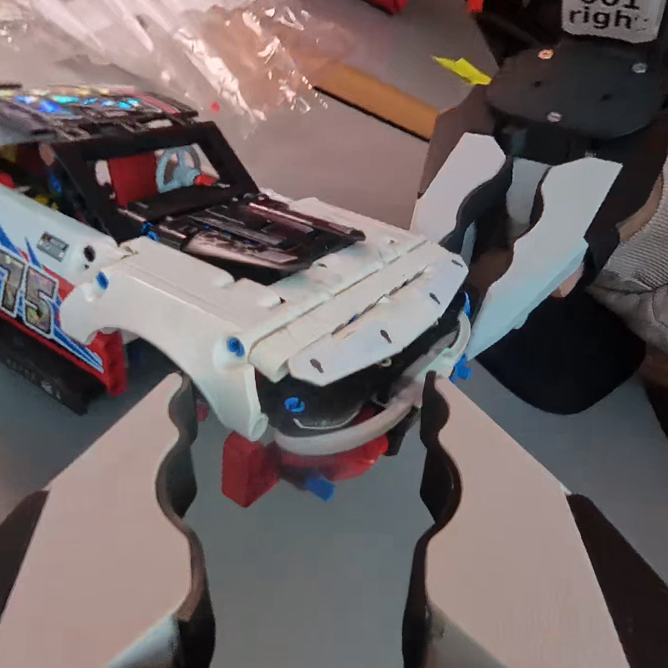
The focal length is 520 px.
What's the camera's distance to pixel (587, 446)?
33.4cm.
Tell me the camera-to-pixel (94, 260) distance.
15.7cm.
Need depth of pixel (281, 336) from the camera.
13.2cm.
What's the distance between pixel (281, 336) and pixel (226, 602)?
10.9cm.
